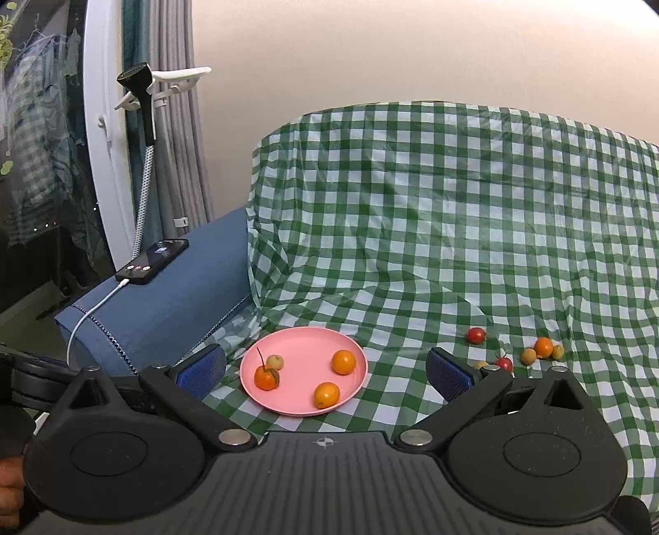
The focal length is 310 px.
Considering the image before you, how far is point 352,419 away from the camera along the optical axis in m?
0.391

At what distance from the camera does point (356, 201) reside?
76.4cm

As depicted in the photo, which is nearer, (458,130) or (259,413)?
(259,413)

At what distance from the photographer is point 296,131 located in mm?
790

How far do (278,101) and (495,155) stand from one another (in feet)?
2.337

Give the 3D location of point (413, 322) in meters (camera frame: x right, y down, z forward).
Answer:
(0.170, 0.091, 0.580)

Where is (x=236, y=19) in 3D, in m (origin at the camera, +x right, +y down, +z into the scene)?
(-0.338, -0.957, 0.816)

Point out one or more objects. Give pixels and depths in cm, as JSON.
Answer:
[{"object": "blue sofa armrest", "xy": [172, 305], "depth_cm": 44.4}, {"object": "pink plate", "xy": [303, 343], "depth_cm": 53.0}, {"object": "red fruit", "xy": [475, 335], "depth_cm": 50.1}, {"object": "phone", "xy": [152, 255], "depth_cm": 49.6}]

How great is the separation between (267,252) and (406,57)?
0.703 m

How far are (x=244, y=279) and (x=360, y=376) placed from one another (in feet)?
1.027

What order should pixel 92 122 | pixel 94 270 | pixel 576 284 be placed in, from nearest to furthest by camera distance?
pixel 576 284
pixel 92 122
pixel 94 270

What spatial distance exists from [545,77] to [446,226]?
59.4 centimetres

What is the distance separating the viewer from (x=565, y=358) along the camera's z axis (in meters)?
0.421

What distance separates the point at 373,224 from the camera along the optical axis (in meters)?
0.750

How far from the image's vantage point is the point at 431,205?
709 mm

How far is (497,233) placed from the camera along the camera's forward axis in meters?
0.657

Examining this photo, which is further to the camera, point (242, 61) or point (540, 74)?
point (242, 61)

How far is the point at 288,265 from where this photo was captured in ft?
2.462
